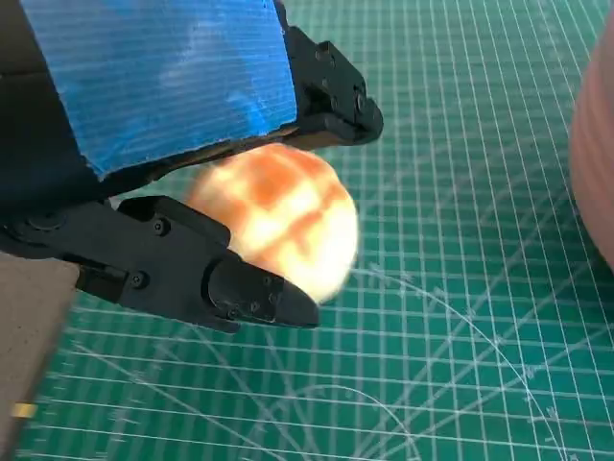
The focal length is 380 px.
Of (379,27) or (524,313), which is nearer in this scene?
(524,313)

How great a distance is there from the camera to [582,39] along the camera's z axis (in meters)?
0.259

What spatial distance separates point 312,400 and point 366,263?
0.067 meters

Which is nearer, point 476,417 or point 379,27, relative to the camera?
point 476,417

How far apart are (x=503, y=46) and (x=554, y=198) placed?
12.8 cm

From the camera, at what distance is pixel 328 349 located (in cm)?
16.5

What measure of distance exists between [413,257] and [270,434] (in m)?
0.102

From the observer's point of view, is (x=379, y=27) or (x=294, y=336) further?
(x=379, y=27)

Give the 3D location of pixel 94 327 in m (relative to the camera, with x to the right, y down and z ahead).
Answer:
(-0.098, 0.044, 0.174)

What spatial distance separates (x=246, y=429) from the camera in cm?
15.0

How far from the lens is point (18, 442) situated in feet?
0.497

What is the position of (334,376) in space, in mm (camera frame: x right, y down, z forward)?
(12, 61, 159)

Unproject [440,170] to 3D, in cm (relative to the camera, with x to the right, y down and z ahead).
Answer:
(7.5, -3.5, 20.9)

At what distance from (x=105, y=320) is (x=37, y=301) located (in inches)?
1.46

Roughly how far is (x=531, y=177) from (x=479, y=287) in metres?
0.076

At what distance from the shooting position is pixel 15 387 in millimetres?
161

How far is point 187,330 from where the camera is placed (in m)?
0.171

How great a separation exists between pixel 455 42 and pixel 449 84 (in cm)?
4.6

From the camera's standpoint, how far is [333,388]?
156 mm

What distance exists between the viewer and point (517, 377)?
0.510ft

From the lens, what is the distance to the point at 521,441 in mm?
144
